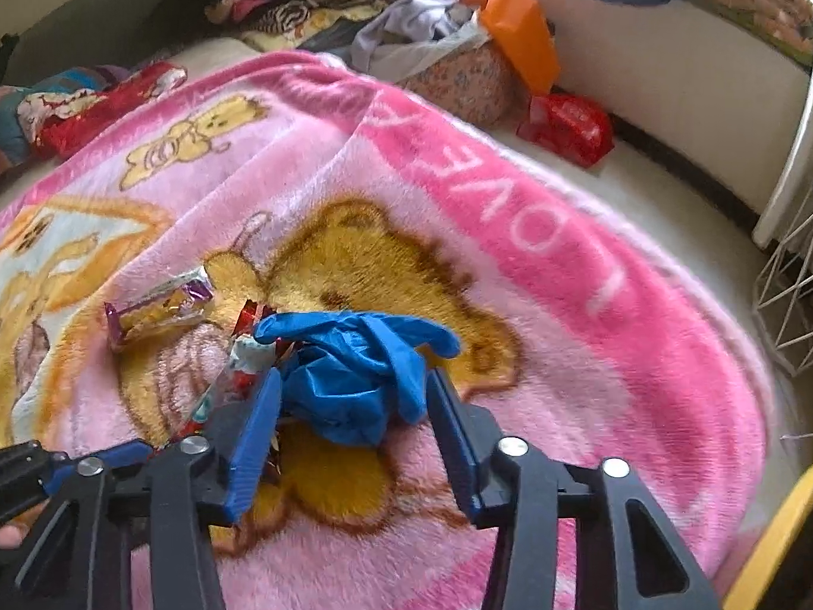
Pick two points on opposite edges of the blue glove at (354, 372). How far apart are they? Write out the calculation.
Actual size ≈ 5.4 cm
Opposite edges: (352, 446), (357, 312)
Apparent size = √((357 - 352)² + (446 - 312)²) = 134 px
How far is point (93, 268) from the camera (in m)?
0.26
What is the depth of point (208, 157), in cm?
34.7
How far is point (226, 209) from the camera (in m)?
0.25
